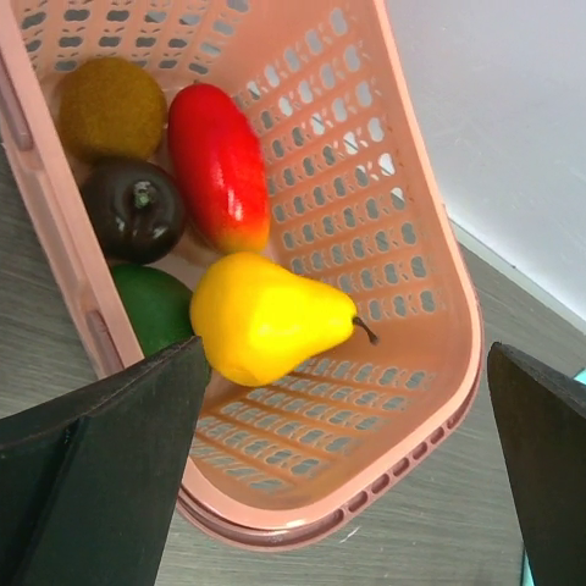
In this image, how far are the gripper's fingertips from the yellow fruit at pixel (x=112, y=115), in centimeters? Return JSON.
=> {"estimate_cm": 23.1}
